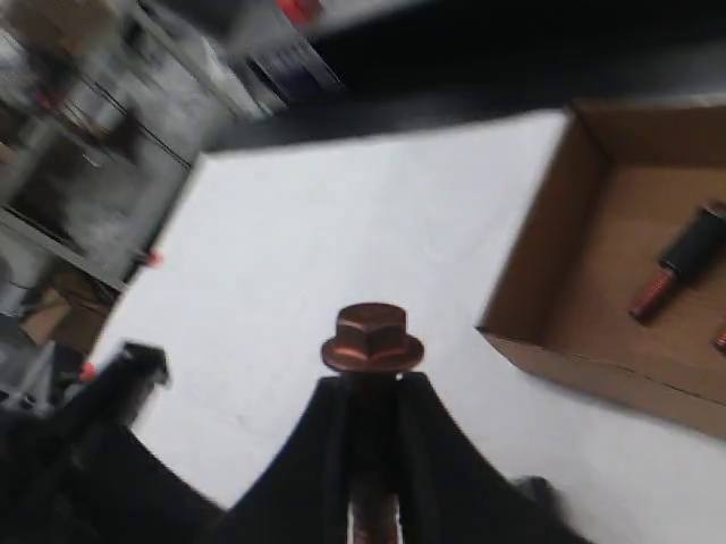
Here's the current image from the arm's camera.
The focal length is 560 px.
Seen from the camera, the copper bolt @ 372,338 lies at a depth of 10.1cm.
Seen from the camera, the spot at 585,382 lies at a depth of 28.5cm.
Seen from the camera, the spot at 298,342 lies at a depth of 46.3cm.
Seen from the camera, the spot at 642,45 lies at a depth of 41.6cm.
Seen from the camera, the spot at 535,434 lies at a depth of 30.2cm.
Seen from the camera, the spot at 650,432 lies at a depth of 27.0cm.
